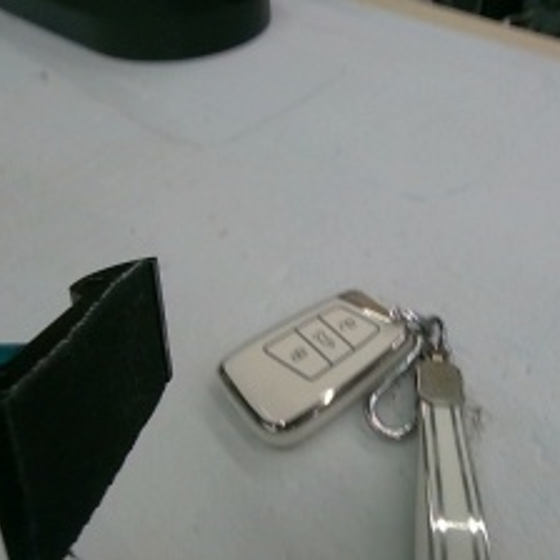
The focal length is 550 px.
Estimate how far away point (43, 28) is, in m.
0.430
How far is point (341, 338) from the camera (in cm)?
20.0
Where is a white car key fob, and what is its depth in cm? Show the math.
Location: (321, 358)
Opposite edges: (242, 414), (388, 312)
Span in the image = √((388 - 242)² + (414 - 312)²) = 178 px
Physical span ≈ 6.6 cm
Depth = focal length · physical span / span in the image = 550 · 6.6 / 178 = 20.4 cm
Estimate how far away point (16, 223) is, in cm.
26.7
